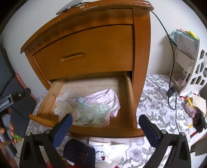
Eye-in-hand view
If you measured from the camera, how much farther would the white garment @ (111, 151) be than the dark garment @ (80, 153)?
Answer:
72 millimetres behind.
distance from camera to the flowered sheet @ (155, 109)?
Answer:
Roughly 403 millimetres from the viewpoint.
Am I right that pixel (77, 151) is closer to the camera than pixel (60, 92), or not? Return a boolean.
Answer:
True
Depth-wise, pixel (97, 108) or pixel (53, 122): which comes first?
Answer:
Going with pixel (53, 122).
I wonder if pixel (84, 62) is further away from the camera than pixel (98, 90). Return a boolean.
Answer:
False
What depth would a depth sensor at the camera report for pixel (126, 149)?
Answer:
It's about 272 millimetres away.
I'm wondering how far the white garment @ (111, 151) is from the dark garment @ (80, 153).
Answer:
About 136 millimetres.
